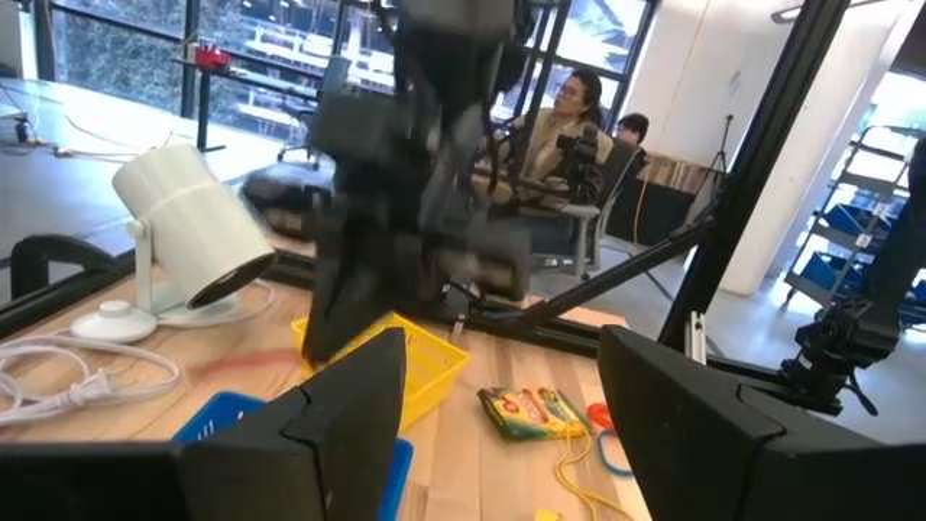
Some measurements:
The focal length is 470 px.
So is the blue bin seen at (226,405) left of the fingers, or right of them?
left
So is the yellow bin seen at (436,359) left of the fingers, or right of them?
left
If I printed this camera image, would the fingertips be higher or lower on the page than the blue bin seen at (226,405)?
higher
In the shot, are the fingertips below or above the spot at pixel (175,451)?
above
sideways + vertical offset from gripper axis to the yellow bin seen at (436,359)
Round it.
left 4 cm and down 21 cm
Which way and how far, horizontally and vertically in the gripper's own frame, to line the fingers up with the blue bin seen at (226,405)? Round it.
left 19 cm and down 16 cm
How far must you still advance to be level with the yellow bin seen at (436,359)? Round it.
approximately 34 cm
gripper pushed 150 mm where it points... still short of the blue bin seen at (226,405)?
yes
